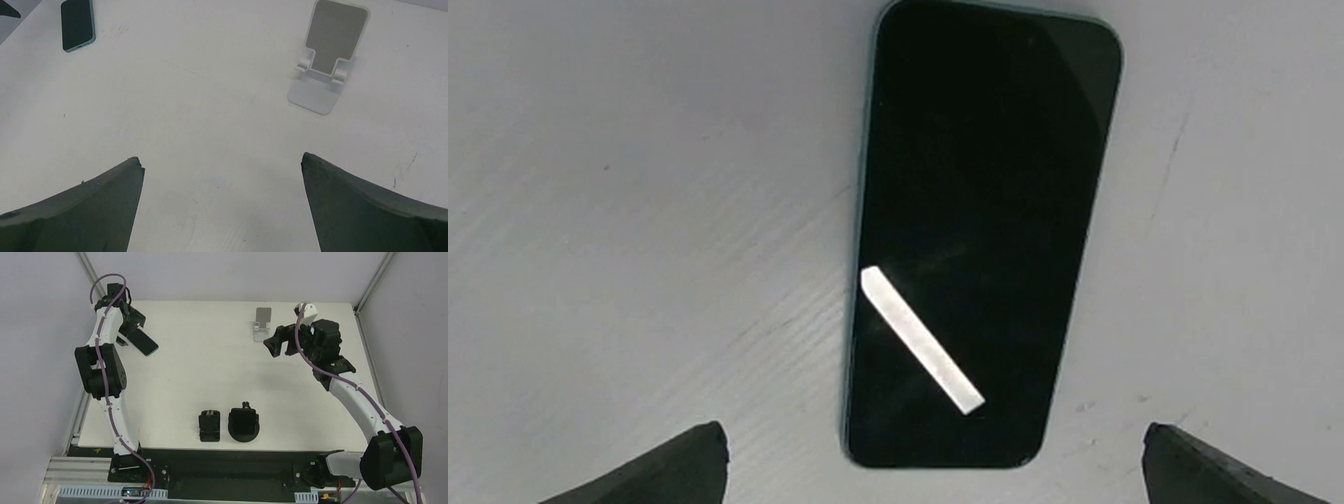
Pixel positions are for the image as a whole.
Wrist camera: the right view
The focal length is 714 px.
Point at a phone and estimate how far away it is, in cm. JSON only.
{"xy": [980, 236], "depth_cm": 21.7}
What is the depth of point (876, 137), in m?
0.200
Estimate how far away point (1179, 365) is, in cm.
25.9
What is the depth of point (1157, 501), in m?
0.140
